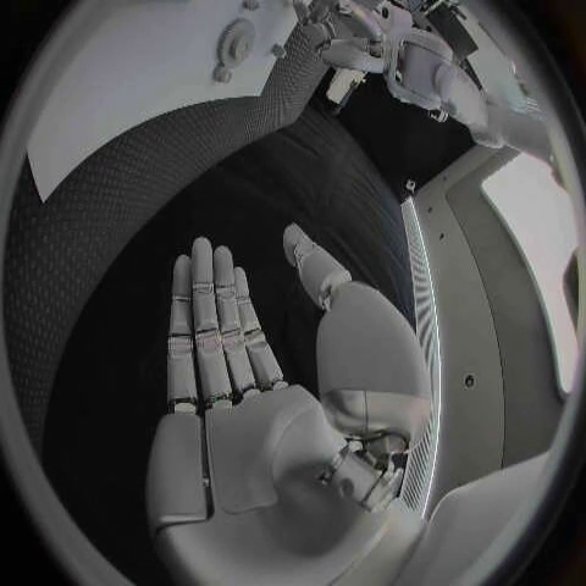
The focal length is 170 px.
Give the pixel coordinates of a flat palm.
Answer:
(232, 354)

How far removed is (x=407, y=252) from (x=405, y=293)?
0.664m

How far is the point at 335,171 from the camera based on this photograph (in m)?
1.255

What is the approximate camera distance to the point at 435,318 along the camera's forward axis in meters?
1.259

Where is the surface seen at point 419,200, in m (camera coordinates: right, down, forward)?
(2.079, -1.168, 1.977)

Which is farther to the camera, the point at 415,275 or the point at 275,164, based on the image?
the point at 415,275

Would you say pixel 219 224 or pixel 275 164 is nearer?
pixel 219 224

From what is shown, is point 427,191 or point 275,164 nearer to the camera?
point 275,164

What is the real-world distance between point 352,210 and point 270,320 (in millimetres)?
1037

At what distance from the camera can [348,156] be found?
1.514 m

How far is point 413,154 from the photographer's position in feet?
5.618

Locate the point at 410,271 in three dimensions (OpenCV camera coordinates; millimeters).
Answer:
(1581, -217, 1783)

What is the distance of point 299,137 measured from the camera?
44.06 inches

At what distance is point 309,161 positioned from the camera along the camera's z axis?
1.096 meters

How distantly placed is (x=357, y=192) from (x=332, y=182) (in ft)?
1.167

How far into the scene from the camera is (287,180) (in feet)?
3.025

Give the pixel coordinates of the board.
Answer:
(136,75)

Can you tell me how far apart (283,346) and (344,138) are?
2.083 meters

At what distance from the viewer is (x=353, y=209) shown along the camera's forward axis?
1.255 m
